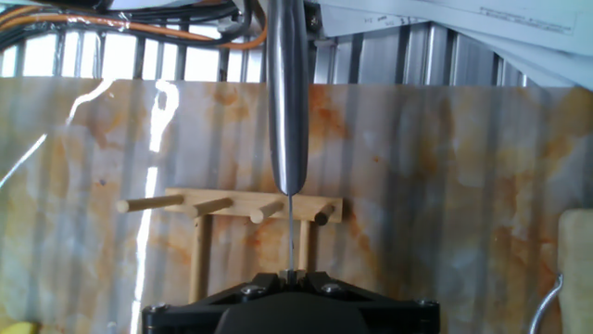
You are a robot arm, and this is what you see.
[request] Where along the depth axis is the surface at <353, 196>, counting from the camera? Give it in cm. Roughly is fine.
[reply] About 37 cm.
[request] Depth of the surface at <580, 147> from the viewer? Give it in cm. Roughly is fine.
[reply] About 35 cm.
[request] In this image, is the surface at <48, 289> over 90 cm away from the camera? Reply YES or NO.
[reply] NO.
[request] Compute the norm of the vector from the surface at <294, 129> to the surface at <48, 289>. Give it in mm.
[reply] About 358 mm.
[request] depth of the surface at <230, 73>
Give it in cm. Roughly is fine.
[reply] About 38 cm.
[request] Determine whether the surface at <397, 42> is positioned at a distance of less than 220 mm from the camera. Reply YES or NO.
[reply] NO.
